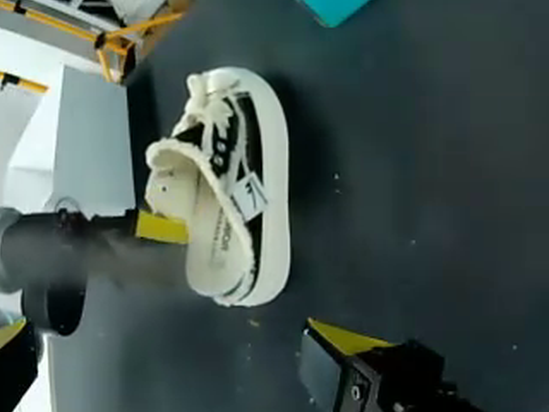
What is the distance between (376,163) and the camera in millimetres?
307

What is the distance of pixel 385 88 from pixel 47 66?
219.7 cm

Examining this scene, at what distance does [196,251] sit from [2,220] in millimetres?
201

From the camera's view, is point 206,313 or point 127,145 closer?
point 206,313

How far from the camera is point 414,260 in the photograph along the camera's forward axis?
0.884 ft

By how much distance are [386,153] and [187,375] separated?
32.0 cm

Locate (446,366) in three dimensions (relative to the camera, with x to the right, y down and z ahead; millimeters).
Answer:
(137, 115, 231)

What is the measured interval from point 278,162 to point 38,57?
6.980 feet

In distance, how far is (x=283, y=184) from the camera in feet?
1.158

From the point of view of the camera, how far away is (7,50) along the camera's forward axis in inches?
61.18

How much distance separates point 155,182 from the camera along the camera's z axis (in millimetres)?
335

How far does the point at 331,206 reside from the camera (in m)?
0.326

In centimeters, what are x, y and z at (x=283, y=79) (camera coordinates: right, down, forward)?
(1.6, -14.0, 39.3)

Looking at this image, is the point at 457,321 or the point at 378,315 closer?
the point at 457,321

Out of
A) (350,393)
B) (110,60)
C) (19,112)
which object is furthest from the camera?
(110,60)

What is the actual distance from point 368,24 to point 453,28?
0.095 metres

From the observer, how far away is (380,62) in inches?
12.57

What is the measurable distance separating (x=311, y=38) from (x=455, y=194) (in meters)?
0.233

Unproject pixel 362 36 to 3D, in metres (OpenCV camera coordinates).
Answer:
(0.099, -0.167, 0.335)

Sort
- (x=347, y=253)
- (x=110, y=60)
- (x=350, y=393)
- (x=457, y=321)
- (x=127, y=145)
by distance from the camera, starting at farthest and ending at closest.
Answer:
1. (x=110, y=60)
2. (x=127, y=145)
3. (x=347, y=253)
4. (x=457, y=321)
5. (x=350, y=393)

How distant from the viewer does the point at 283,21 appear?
16.16 inches

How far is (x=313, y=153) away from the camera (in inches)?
13.85

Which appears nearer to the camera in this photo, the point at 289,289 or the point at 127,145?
the point at 289,289
